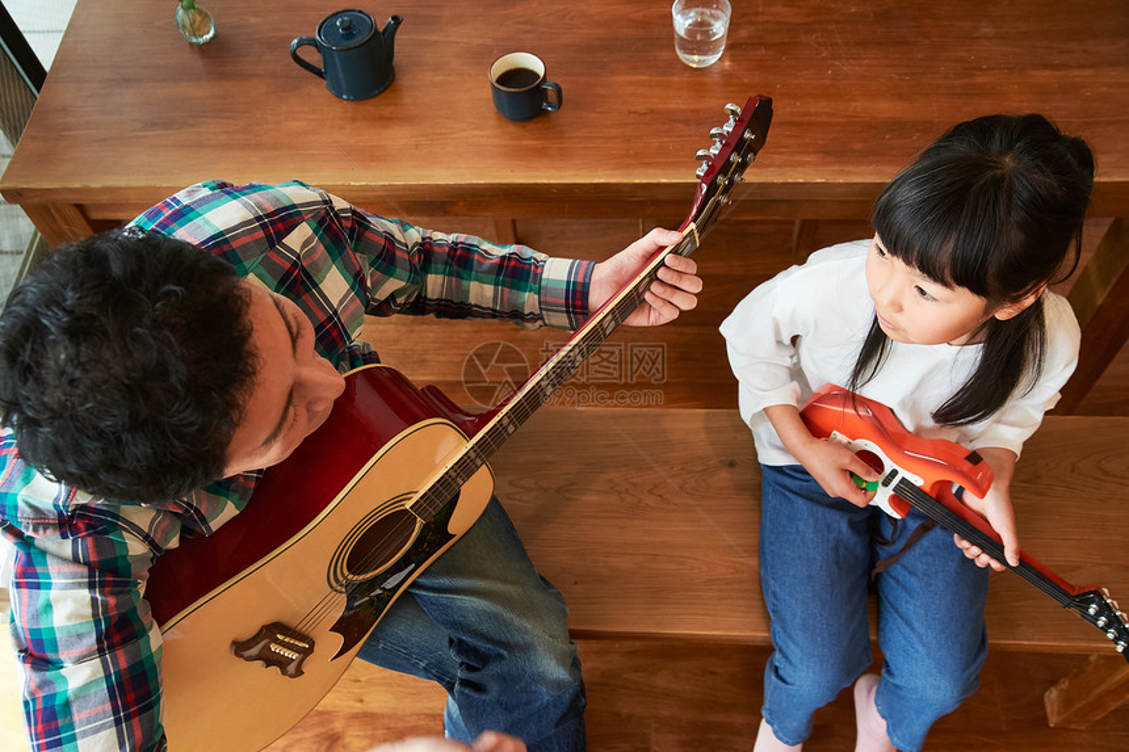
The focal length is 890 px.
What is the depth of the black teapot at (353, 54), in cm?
142.1
